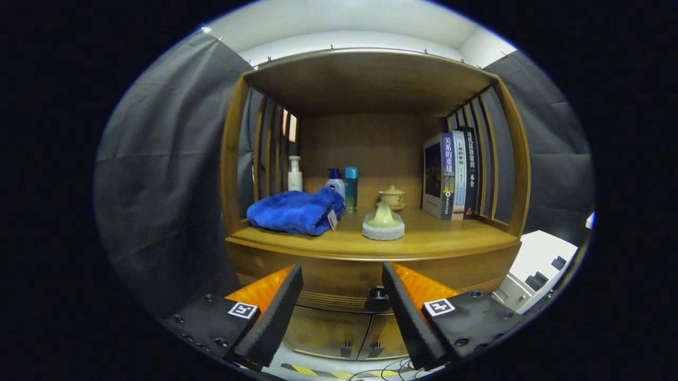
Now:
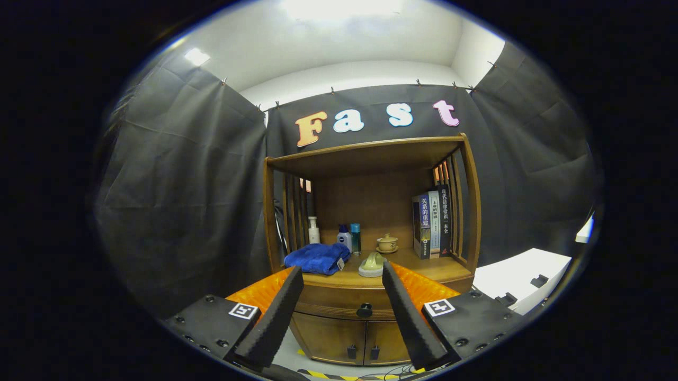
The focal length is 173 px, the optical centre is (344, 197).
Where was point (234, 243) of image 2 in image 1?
[201, 201]
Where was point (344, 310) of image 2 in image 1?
[340, 299]
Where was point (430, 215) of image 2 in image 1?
[455, 159]
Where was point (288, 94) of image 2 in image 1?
[283, 53]
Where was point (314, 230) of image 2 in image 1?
[296, 174]
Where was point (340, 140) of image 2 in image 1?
hidden
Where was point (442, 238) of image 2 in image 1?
[467, 193]
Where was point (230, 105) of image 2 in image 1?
[220, 57]
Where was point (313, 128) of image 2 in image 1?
hidden
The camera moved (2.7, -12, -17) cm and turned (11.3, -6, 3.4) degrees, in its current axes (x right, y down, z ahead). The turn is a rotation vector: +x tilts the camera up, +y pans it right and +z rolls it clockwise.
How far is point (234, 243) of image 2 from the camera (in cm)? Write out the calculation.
Same point in image 1: (201, 201)
Lens distortion: too large to triangulate
Estimated depth ≈ 86.4 cm
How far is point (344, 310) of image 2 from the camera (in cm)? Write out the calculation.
Same point in image 1: (340, 299)
Lens distortion: too large to triangulate
Estimated depth ≈ 36.6 cm
